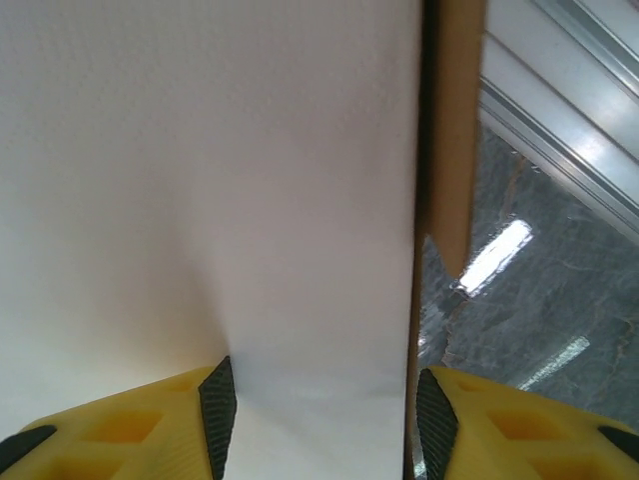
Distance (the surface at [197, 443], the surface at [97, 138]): 2.4 inches.
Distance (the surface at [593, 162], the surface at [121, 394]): 5.2 inches.
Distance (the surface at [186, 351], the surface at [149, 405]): 0.9 inches.
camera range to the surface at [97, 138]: 3.0 inches.
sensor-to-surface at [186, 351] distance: 3.7 inches.
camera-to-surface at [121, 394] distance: 2.9 inches.
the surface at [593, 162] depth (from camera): 4.3 inches.
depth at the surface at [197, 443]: 2.8 inches.
